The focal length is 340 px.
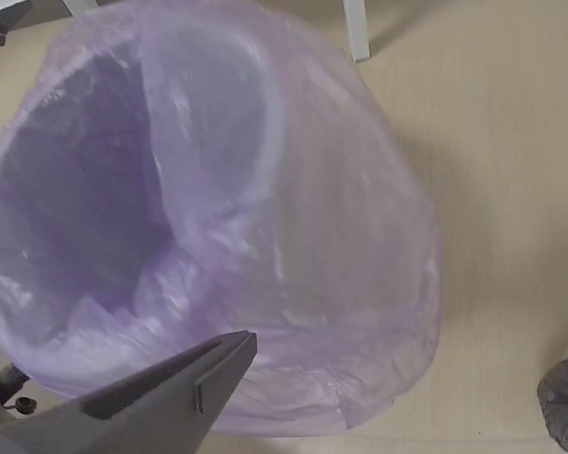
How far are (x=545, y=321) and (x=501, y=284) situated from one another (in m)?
0.061

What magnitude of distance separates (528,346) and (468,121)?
288 mm

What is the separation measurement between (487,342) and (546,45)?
0.477 meters

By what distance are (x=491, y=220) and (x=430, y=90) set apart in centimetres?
21.0

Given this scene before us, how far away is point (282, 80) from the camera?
0.543 feet

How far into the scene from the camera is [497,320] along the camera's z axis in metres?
0.300

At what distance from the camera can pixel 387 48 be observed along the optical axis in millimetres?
477

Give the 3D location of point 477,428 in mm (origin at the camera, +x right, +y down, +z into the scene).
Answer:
(164, 201, 274)

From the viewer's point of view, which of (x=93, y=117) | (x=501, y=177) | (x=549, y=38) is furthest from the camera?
(x=549, y=38)

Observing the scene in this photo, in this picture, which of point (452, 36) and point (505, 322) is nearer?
point (505, 322)

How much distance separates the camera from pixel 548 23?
406 mm

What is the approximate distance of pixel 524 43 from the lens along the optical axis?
0.406 metres

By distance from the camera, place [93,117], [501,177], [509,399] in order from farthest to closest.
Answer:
[501,177]
[509,399]
[93,117]

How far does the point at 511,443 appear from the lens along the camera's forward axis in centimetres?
25.7

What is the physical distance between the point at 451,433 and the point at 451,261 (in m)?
0.174

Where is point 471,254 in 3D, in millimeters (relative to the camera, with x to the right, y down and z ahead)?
(195, 35, 332)

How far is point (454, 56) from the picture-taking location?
0.435m

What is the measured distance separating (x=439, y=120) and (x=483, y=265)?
201 mm

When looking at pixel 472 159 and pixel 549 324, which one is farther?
pixel 472 159

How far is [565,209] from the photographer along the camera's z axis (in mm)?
307

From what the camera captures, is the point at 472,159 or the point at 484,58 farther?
the point at 484,58

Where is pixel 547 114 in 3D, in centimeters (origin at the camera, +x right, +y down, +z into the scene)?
(34.7, -14.7, 35.4)

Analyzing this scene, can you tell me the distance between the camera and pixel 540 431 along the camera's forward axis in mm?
249
